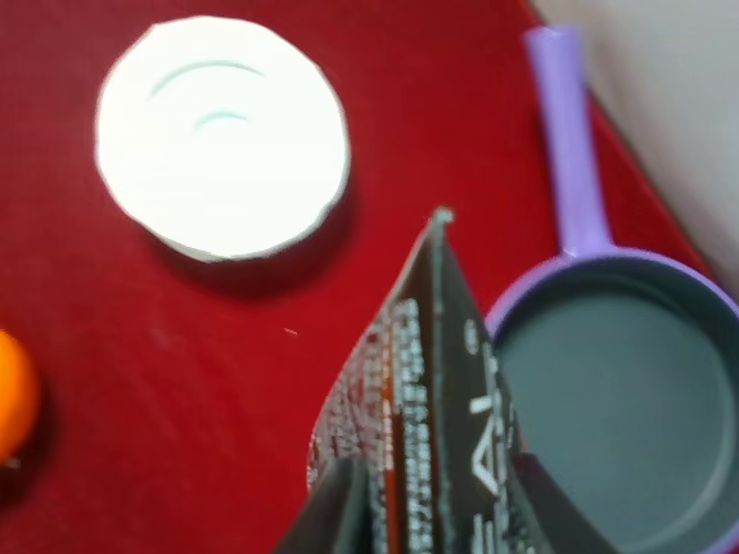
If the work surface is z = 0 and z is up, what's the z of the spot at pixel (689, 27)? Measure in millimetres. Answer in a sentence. Relative to the work surface, the height of the spot at pixel (689, 27) is 80 millimetres.
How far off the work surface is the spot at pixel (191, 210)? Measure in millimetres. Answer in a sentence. Relative to the work surface, the height of the spot at pixel (191, 210) is 34 millimetres.
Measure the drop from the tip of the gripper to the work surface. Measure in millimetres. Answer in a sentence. To bring its tips level with the work surface, the hand must descend 254 millimetres.
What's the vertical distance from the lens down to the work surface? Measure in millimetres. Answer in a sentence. The lens's height over the work surface is 376 millimetres.
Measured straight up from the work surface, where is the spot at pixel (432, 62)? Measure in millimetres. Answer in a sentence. Measured up from the work surface, the spot at pixel (432, 62) is at 0 millimetres.
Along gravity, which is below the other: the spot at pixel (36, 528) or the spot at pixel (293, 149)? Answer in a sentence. Of the spot at pixel (36, 528) and the spot at pixel (293, 149), the spot at pixel (36, 528) is lower.
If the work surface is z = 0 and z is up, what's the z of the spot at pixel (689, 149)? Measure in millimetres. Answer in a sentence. Measured up from the work surface, the spot at pixel (689, 149) is at 30 millimetres.
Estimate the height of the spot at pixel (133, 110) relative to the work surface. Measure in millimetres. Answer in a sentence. Relative to the work surface, the height of the spot at pixel (133, 110) is 36 millimetres.
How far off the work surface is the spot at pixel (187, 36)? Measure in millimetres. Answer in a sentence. Measured up from the work surface, the spot at pixel (187, 36) is at 37 millimetres.
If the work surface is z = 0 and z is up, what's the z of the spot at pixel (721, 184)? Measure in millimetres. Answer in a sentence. The spot at pixel (721, 184) is 35 millimetres above the work surface.
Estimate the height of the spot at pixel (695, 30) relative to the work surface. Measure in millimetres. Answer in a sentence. The spot at pixel (695, 30) is 82 millimetres above the work surface.
